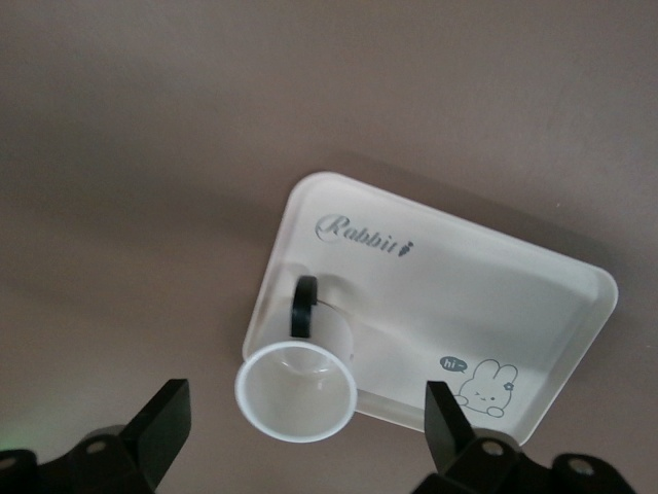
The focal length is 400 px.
**For someone behind the camera facing the same way, is the tray at (446,298) on their right-hand side?**
yes

**Would the left arm have the shorter reach to the tray at (446,298), if arms stood at the photo's left and right edges?**
no

